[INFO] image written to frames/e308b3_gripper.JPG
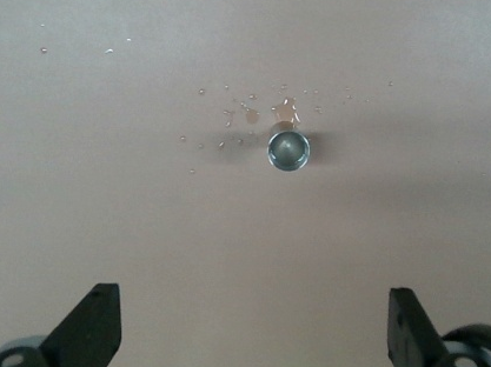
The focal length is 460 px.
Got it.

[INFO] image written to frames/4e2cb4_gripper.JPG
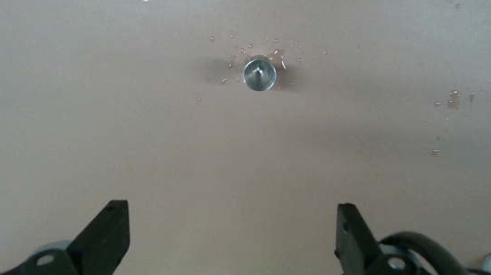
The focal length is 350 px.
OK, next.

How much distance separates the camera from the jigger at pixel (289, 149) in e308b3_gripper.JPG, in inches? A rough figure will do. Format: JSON {"estimate_in": 21}
